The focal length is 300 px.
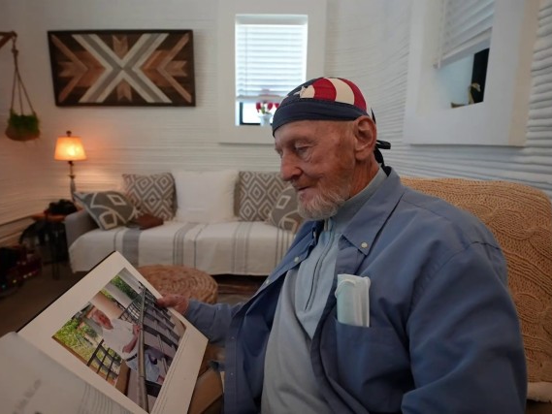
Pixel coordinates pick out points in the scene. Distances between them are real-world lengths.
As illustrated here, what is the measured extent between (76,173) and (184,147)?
116 cm

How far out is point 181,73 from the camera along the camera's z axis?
2.88m

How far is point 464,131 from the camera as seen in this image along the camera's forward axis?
134 cm

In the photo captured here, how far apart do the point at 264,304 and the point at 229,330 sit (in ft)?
0.41

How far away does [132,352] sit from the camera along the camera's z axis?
619mm

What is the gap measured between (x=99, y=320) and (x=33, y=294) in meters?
2.32

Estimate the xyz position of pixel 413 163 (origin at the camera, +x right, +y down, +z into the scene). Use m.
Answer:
(0.90, -0.29, 2.00)

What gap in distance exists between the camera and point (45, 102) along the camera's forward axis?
295cm

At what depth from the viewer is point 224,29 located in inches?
110

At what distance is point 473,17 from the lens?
1.44 m

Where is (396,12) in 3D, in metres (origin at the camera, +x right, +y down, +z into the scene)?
(0.92, -1.49, 2.33)

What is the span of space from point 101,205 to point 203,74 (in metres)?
1.55

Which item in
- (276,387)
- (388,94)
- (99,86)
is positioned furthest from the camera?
(99,86)

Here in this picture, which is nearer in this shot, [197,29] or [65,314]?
[65,314]

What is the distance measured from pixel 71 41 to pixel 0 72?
0.65m

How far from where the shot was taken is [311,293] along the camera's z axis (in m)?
0.76

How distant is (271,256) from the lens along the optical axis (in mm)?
2334

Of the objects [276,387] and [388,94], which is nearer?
[276,387]

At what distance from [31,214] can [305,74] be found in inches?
117

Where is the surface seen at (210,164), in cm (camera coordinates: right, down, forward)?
(-68, -44, 310)

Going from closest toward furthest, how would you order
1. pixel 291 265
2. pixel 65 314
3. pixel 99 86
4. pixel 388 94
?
pixel 65 314, pixel 291 265, pixel 388 94, pixel 99 86

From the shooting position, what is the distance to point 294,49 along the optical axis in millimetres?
2884
